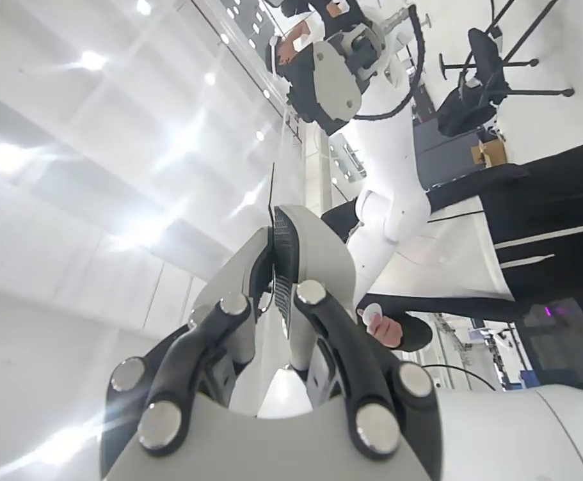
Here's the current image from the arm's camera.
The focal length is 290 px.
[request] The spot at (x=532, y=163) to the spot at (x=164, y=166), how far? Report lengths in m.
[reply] about 5.11 m
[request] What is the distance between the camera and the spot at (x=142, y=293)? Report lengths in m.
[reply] about 4.25 m
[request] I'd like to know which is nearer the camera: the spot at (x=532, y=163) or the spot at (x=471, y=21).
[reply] the spot at (x=532, y=163)
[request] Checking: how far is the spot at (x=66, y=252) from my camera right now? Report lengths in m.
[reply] about 3.50 m
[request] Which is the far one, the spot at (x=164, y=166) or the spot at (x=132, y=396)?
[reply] the spot at (x=164, y=166)
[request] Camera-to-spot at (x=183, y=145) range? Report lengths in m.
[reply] about 5.13 m
